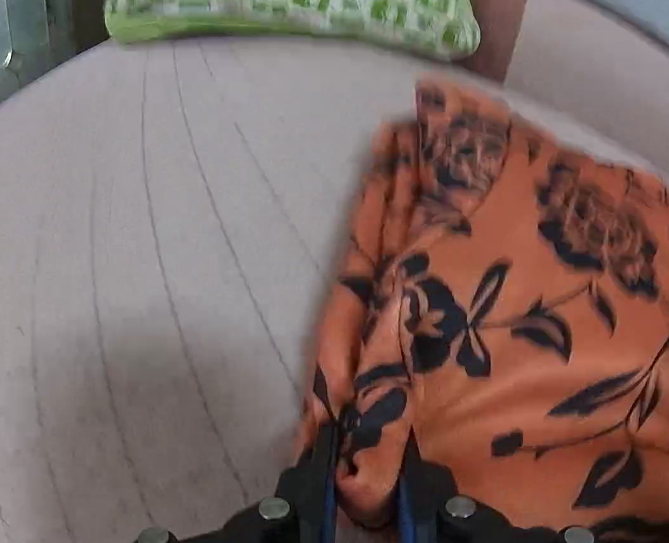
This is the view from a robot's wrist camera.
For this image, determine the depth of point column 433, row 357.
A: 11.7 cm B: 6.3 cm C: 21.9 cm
A
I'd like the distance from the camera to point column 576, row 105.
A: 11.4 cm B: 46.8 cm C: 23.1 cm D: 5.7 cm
B
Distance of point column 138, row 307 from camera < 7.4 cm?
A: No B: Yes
A
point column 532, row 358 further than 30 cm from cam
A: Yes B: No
B
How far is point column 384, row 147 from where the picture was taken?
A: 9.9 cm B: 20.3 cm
B
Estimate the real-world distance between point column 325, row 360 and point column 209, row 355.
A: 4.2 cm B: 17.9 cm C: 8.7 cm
A
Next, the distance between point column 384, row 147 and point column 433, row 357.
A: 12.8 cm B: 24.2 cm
A
